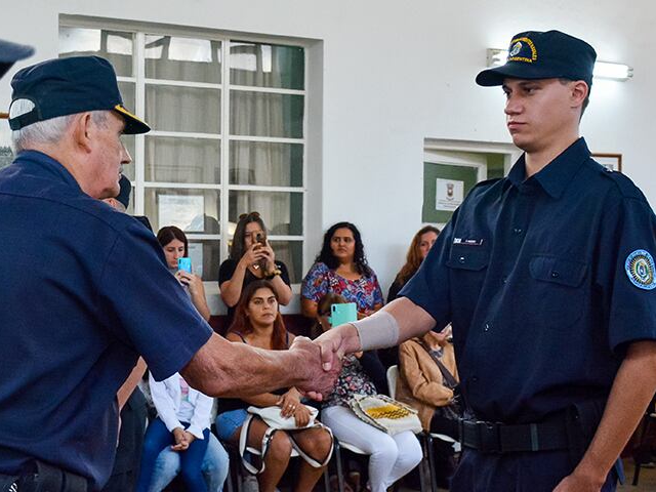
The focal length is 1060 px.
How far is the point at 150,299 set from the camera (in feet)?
7.13

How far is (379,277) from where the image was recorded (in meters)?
7.60

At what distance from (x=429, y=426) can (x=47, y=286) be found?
485 centimetres

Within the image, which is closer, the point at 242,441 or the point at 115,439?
the point at 115,439

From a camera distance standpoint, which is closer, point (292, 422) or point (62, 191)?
point (62, 191)

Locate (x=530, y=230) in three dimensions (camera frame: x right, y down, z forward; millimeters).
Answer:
(521, -41, 2745)

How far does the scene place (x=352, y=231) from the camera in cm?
723

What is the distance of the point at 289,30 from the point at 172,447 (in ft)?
10.0

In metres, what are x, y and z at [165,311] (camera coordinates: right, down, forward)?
(-0.34, 0.13, 2.19)

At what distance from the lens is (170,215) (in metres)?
7.27

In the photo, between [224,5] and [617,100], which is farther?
[617,100]

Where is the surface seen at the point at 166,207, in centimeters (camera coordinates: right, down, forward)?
(-110, -26, 725)

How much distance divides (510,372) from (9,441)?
122cm

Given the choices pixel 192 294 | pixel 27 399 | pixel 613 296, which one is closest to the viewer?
pixel 27 399

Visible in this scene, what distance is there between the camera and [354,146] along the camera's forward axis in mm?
7519

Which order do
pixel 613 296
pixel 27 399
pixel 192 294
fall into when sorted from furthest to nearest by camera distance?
pixel 192 294
pixel 613 296
pixel 27 399

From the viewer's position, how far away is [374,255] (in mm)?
7587

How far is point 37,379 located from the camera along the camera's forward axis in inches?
83.5

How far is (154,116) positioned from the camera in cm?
721

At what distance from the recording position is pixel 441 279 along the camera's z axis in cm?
297

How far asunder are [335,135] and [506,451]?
16.4 ft

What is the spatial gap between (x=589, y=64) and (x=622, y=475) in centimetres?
109

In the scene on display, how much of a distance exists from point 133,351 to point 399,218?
5513 millimetres
